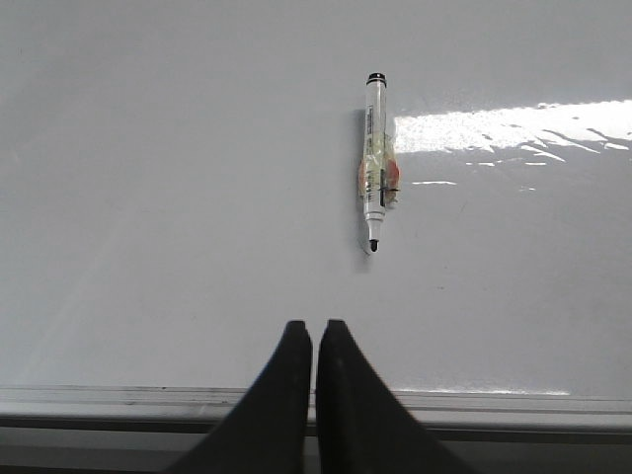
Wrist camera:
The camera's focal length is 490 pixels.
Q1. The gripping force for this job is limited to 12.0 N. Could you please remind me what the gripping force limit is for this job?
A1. 12.0 N

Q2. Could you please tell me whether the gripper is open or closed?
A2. Closed, or nearly so.

Q3. Report the depth value at the uncapped white cylindrical marker near x=374, y=163. Report lengths in cm. Answer in JSON.
A3. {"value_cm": 34}

Q4. What's the spatial distance between the surface at x=432, y=393 and the uncapped white cylindrical marker near x=374, y=163 (cm)? Answer in JSON.
A4. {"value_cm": 16}

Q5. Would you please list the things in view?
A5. A white marker with a black tip and black end, a small reddish patch behind it, a pale glossy surface with a metallic edge, and dark gripper fingertips.

Q6. If I'm looking through this camera, how far away is the surface at x=432, y=393 (cm)? Answer in JSON.
A6. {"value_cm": 31}

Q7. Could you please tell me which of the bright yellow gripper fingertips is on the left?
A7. Neither is yellow; the fingertips are black.

